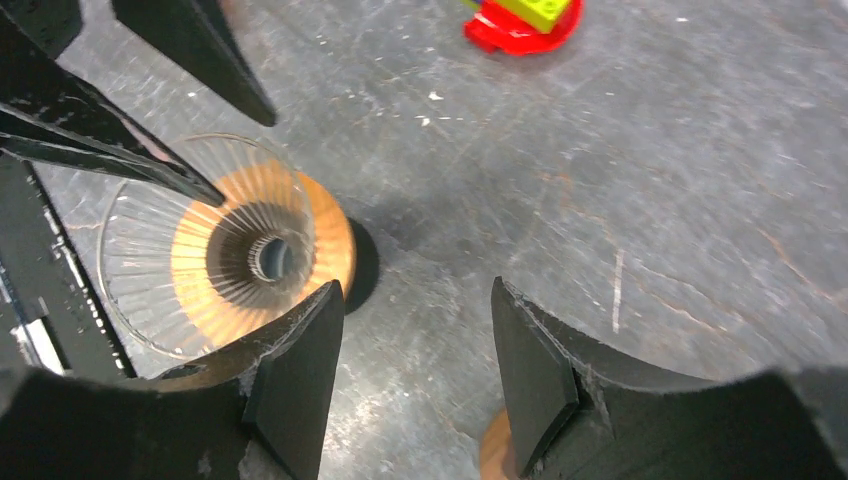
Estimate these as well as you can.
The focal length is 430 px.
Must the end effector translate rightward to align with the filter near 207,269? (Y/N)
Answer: N.
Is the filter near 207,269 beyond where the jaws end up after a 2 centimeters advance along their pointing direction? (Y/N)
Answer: Y.
